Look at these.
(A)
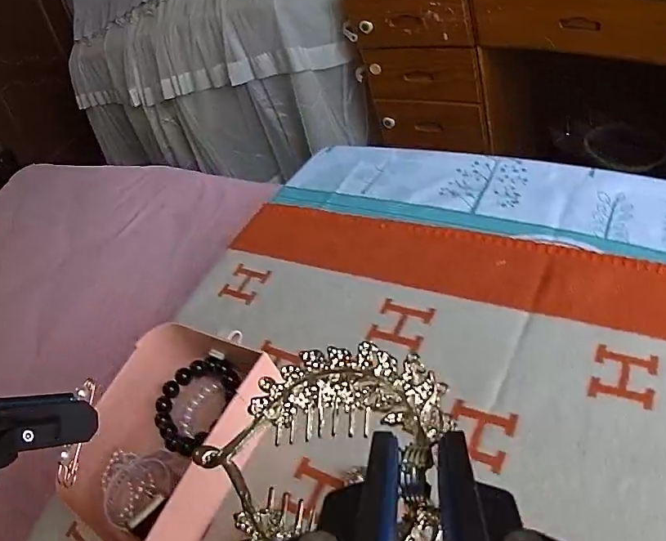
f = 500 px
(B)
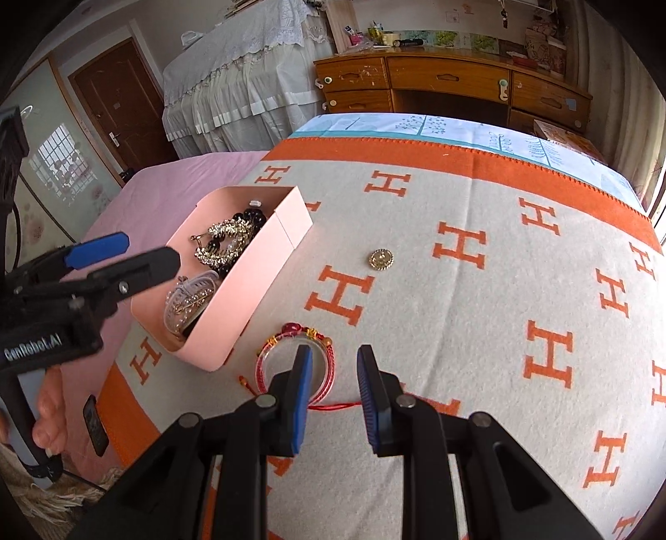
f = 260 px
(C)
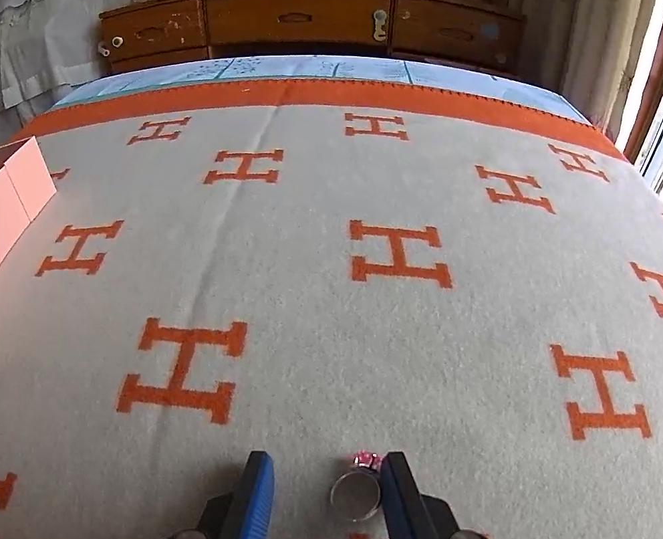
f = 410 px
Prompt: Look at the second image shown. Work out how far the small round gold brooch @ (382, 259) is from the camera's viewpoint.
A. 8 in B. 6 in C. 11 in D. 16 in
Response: A.

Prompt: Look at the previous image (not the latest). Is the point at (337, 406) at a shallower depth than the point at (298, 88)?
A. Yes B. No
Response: A.

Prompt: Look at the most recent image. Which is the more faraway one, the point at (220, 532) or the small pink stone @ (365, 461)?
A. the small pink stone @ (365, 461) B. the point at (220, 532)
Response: A.

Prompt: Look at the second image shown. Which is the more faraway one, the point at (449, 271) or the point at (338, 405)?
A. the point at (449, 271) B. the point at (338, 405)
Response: A.

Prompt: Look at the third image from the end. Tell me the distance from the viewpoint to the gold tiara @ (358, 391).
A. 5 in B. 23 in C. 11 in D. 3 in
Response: A.

